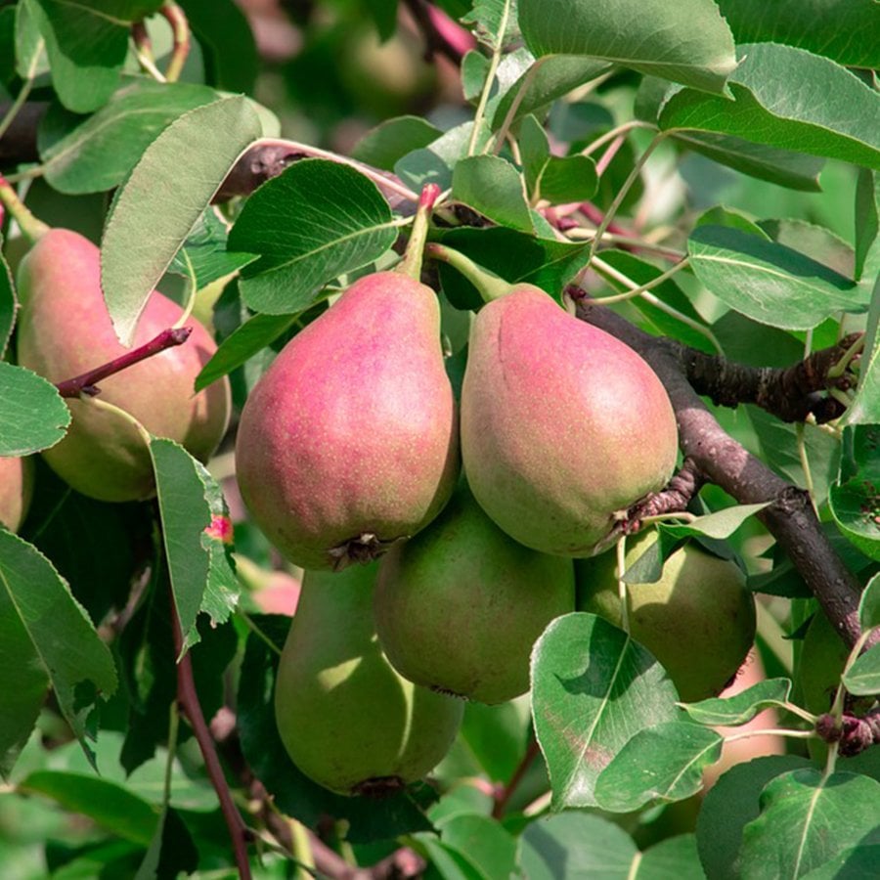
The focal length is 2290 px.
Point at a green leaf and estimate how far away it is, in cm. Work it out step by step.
Location: (167, 202)
Endpoints: (107, 304), (236, 97)
Span in pixels = sqrt((236 - 107)^2 + (304 - 97)^2) = 244 px
True span ≈ 7.4 cm
Depth = focal length * true span / span in pixels = 2290 * 7.4 / 244 = 69.5 cm
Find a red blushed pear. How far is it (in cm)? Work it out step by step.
Location: (353, 423)
Endpoints: (303, 567), (432, 200)
Span in pixels = sqrt((432 - 303)^2 + (567 - 200)^2) = 389 px
True span ≈ 11.3 cm
Depth = focal length * true span / span in pixels = 2290 * 11.3 / 389 = 66.5 cm
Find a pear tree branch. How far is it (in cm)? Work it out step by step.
Location: (743, 473)
Endpoints: (582, 291), (858, 638)
Span in pixels = sqrt((858 - 582)^2 + (638 - 291)^2) = 443 px
True span ≈ 13.4 cm
Depth = focal length * true span / span in pixels = 2290 * 13.4 / 443 = 69.3 cm
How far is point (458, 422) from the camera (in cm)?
67.5
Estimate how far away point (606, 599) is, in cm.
69.3
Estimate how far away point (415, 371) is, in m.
0.67
